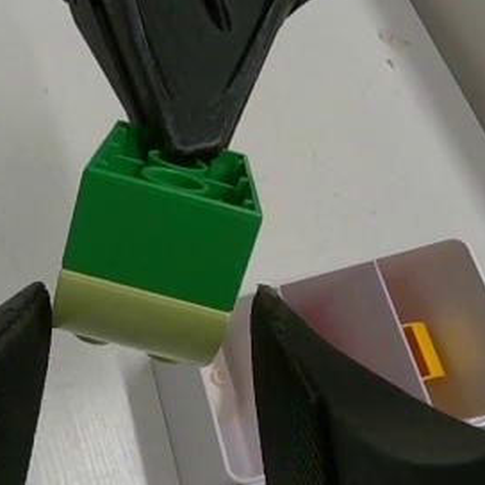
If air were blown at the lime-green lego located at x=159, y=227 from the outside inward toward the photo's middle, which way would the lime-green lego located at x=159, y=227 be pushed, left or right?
right
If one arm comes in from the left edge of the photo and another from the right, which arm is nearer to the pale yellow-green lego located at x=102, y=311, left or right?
left
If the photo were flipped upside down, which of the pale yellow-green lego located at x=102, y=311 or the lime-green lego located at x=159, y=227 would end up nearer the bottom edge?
the lime-green lego
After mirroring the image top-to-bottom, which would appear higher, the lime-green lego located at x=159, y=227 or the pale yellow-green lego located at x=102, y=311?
the pale yellow-green lego
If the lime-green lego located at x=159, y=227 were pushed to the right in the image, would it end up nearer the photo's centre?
yes
